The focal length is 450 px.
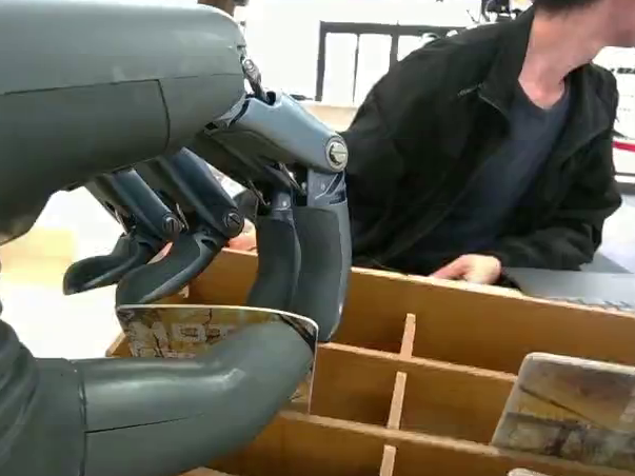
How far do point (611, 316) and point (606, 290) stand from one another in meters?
0.45

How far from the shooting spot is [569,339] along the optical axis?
168mm

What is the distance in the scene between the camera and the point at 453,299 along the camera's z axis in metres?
0.18

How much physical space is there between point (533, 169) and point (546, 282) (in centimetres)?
21.4

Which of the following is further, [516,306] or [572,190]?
[572,190]

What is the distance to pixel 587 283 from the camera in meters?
0.55

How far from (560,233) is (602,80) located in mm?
236

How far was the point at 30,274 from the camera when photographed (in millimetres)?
483

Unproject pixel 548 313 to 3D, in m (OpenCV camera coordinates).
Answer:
(0.085, 0.028, 0.167)

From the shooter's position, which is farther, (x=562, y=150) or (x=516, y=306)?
(x=562, y=150)

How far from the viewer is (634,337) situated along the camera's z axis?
0.16 m

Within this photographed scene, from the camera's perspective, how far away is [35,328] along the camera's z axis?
1.234 ft

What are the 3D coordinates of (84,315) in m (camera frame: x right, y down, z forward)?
(-0.211, 0.070, 0.405)

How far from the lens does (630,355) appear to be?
16.4 cm

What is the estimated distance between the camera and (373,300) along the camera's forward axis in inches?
7.31

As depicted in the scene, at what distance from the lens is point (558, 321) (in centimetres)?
16.7

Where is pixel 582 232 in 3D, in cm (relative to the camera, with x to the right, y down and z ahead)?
(42.7, -0.9, 72.7)

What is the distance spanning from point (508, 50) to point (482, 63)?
0.118 ft

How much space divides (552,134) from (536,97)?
0.206 feet

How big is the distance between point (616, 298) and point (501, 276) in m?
0.13
